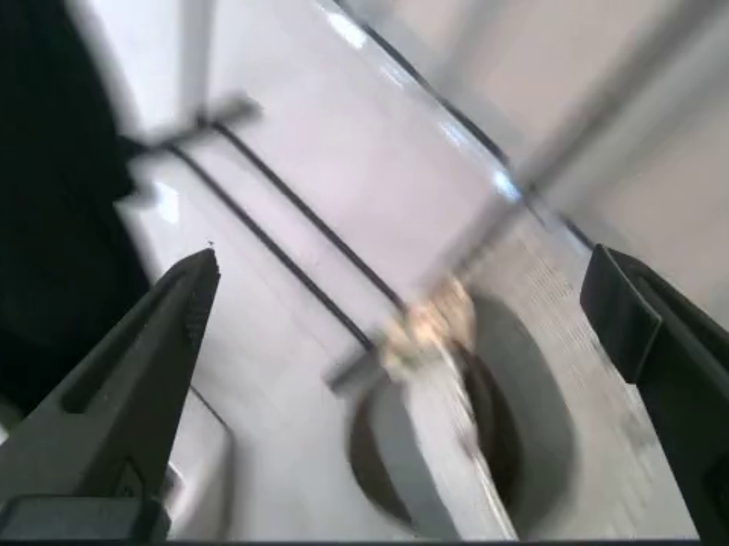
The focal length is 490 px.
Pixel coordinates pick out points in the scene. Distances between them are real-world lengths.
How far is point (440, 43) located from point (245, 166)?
2.529 ft

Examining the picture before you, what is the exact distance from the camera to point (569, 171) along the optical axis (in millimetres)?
1432

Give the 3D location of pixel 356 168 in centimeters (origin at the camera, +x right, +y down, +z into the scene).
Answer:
(-2.2, -30.1, 142.1)

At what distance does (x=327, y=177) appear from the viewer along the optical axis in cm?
137.0

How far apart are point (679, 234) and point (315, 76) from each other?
1160 millimetres

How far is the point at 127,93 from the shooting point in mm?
1278

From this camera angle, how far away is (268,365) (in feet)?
3.474

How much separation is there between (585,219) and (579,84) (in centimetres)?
40.9

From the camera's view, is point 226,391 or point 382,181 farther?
point 382,181

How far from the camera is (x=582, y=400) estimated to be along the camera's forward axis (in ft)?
2.788

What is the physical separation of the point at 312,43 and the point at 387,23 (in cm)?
26.7

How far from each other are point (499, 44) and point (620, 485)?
48.56 inches

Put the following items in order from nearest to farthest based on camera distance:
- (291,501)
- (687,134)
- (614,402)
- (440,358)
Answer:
1. (440,358)
2. (614,402)
3. (291,501)
4. (687,134)

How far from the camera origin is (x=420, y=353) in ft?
2.274

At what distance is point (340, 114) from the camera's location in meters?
1.503

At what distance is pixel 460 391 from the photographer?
0.644 meters

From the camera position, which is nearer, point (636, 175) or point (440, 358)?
point (440, 358)

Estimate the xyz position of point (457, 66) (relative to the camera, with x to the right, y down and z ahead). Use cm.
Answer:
(28.9, -64.5, 153.9)

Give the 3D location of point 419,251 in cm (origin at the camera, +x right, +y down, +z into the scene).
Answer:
(14.9, -5.8, 134.9)

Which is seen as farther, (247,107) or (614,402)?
(247,107)

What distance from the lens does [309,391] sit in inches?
41.73

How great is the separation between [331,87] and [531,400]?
1100mm

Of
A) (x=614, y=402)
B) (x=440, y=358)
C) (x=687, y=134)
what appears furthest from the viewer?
(x=687, y=134)
